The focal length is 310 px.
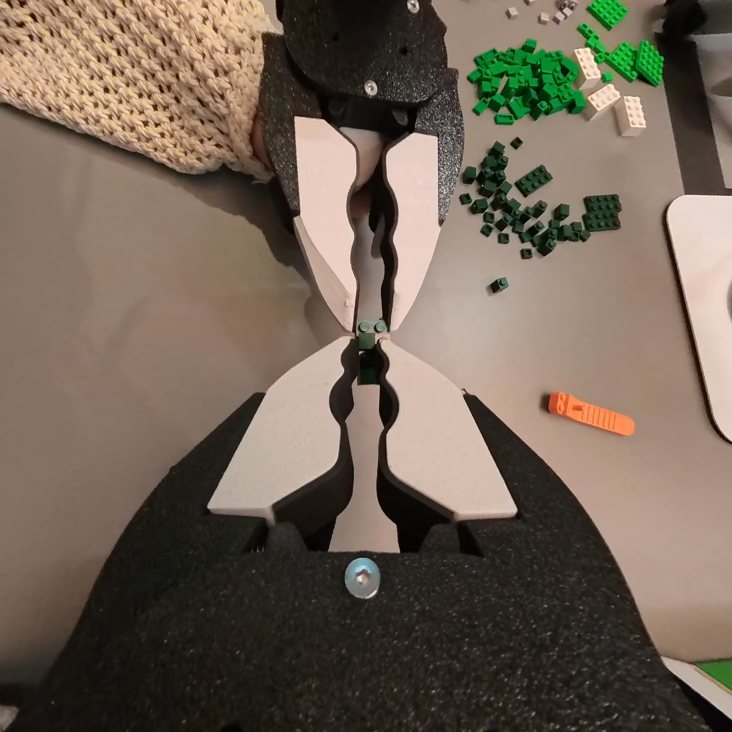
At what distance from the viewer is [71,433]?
192 millimetres

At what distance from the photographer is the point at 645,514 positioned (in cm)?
23.5

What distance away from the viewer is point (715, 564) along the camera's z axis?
0.236 metres

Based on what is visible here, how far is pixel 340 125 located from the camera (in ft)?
0.475

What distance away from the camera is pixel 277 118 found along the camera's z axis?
129mm

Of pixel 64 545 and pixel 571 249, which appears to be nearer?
pixel 64 545

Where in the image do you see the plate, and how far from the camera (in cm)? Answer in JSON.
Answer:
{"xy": [371, 326], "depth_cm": 15.1}

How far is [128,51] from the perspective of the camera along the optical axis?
0.188m

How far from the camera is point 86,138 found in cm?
22.2

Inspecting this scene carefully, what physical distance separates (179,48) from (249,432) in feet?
0.766

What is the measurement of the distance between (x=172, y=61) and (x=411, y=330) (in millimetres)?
220

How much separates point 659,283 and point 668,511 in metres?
0.189

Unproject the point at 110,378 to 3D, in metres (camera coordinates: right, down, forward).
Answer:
(-0.166, 0.008, 0.200)

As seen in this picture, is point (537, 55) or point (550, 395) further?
point (537, 55)

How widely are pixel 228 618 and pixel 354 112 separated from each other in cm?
18.1

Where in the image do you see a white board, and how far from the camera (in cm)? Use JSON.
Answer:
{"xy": [701, 309], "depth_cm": 26.6}

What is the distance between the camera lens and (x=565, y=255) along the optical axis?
0.858ft

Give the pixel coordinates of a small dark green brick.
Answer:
(366, 370)

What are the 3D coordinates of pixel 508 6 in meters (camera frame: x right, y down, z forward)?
(0.137, -0.346, 0.295)

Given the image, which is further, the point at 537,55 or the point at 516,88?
the point at 537,55
